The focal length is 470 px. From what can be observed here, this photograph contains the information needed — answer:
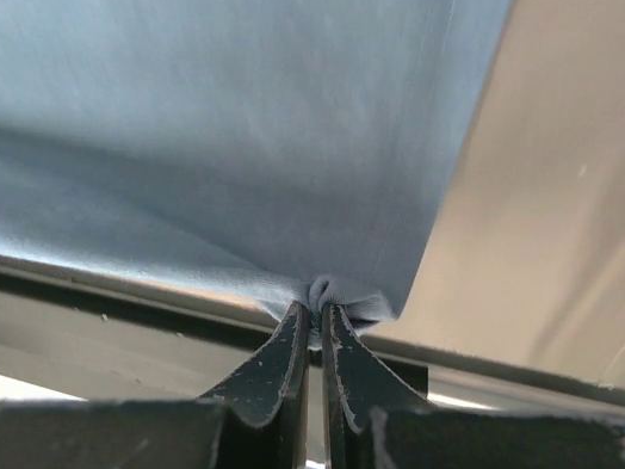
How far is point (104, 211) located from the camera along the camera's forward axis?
213 millimetres

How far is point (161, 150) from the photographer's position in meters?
0.196

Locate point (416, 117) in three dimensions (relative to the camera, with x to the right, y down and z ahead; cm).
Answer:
(3.5, -3.9, 15.6)

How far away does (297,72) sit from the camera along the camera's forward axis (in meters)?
0.158

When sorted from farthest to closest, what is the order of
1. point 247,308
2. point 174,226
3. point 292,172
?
point 247,308 → point 174,226 → point 292,172

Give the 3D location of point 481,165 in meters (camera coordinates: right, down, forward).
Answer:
(0.059, -0.024, 0.161)

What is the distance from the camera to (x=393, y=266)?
196 millimetres

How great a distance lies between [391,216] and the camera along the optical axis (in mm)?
184

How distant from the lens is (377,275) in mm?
198

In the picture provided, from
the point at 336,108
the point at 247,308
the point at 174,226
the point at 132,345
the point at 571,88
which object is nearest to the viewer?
the point at 571,88

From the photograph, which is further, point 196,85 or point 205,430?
point 196,85

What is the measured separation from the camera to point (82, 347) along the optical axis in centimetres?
32.3

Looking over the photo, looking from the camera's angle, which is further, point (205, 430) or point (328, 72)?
point (328, 72)

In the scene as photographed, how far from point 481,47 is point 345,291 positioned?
0.084 metres

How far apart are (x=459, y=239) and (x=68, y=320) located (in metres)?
0.256

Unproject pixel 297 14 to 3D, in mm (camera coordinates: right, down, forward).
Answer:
(-5, -68, 147)

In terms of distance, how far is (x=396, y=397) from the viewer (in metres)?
0.075

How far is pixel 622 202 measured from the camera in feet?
0.509

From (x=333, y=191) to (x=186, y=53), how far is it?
0.237 ft

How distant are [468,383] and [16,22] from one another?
255 mm

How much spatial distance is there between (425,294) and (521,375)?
0.236 ft

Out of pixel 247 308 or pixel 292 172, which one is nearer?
pixel 292 172

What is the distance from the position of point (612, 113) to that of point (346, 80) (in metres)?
0.083
